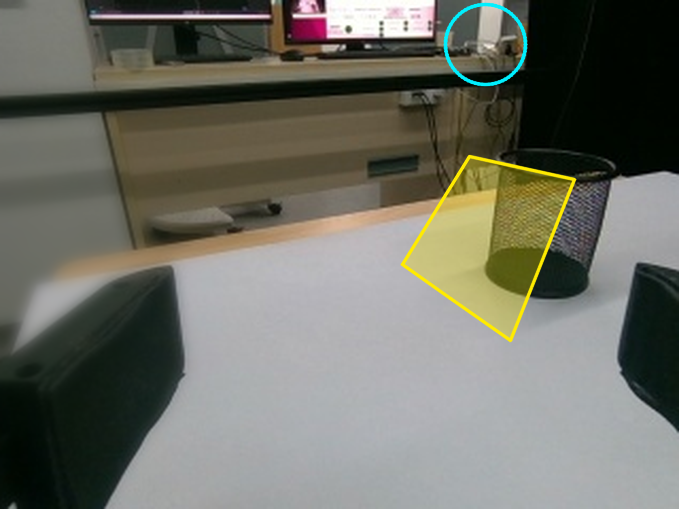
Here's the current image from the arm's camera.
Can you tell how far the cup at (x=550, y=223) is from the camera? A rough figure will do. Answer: It's about 333 mm away.
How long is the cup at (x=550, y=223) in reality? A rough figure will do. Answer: Roughly 125 mm at its longest.
